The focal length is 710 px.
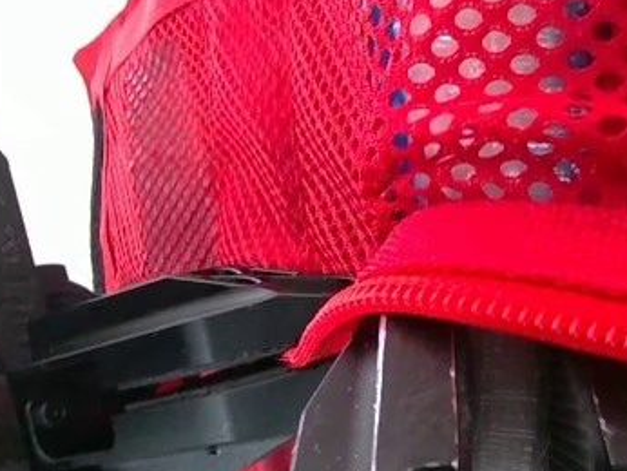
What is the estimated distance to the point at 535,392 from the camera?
2.75 inches

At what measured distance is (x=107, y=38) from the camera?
0.880 feet

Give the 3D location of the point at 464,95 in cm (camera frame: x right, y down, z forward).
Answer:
(2.0, -1.9, 9.2)

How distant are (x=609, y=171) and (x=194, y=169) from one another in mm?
140

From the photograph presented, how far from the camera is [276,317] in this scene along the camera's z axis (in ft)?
0.369

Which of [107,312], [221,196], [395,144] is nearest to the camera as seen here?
[395,144]

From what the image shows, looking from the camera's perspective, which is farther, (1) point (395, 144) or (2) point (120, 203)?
(2) point (120, 203)

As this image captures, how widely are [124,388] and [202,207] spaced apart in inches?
3.16

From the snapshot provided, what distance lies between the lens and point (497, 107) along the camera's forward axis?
8.7 centimetres

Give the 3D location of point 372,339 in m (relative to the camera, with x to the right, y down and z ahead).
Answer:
(0.006, 0.010, 0.067)

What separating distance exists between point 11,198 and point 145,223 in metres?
0.070

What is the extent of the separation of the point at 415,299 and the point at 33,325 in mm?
100

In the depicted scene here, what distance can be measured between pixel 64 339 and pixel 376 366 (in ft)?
0.294

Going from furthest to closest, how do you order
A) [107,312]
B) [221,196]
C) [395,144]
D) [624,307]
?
1. [221,196]
2. [107,312]
3. [395,144]
4. [624,307]

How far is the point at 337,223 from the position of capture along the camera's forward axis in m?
0.133

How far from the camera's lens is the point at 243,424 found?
0.117 m

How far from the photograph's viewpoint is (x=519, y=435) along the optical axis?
7.2 cm

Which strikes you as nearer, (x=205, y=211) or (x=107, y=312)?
(x=107, y=312)

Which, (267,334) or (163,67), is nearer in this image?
(267,334)

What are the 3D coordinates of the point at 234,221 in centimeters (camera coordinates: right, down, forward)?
(-2.0, -0.4, 18.4)

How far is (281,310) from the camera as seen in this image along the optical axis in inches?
4.41

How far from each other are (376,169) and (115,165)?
15.2 cm

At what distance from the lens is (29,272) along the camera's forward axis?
151mm
